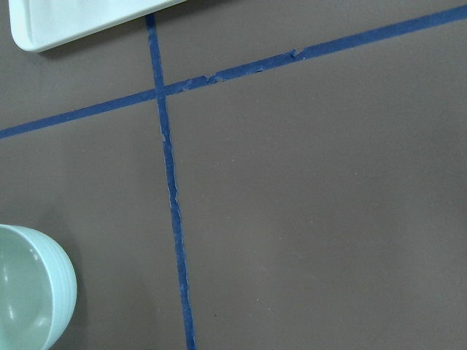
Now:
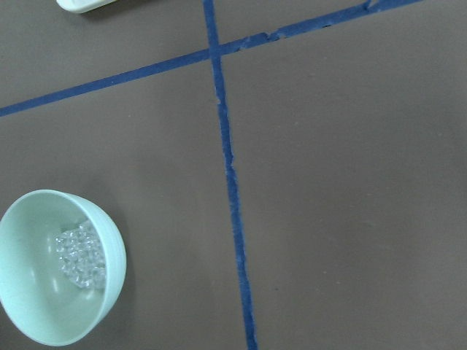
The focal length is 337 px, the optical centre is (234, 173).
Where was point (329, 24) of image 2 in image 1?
[261, 69]
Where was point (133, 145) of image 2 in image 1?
[86, 178]
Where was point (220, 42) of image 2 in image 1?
[165, 83]
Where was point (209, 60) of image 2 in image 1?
[155, 99]
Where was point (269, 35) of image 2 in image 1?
[208, 78]
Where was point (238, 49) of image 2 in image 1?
[181, 90]
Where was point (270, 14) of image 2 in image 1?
[209, 59]
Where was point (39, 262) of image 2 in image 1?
out of view
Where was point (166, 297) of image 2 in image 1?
[116, 323]
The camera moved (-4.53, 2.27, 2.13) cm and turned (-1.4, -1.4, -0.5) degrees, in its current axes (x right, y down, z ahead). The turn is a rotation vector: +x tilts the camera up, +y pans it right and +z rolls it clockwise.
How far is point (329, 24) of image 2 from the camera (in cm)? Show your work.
In image 1: (261, 69)
Lens distortion: small
Corrected for the turn = (261, 69) rotated by (1.4, 1.4, 0.5) degrees = (271, 60)
Parallax in x = 271 − 329 = -58 px
Pixels from centre = 271 − 234 = 37 px
Depth = (focal length × move right − pixels from centre × move ahead) ÷ parallax = (337 × (-4.53) − 37 × 2.13) ÷ (-58) = (-1526.61 − 78.81) ÷ (-58) = -1605.42 ÷ (-58) = 27.7 cm
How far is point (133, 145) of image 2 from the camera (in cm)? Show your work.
In image 1: (86, 178)
Lens distortion: small
Corrected for the turn = (86, 178) rotated by (1.4, 1.4, 0.5) degrees = (96, 169)
Parallax in x = 96 − 133 = -37 px
Pixels from centre = 96 − 234 = -138 px
Depth = (focal length × move right − pixels from centre × move ahead) ÷ parallax = (337 × (-4.53) − (-138) × 2.13) ÷ (-37) = (-1526.61 − (-293.94)) ÷ (-37) = -1232.67 ÷ (-37) = 33.3 cm
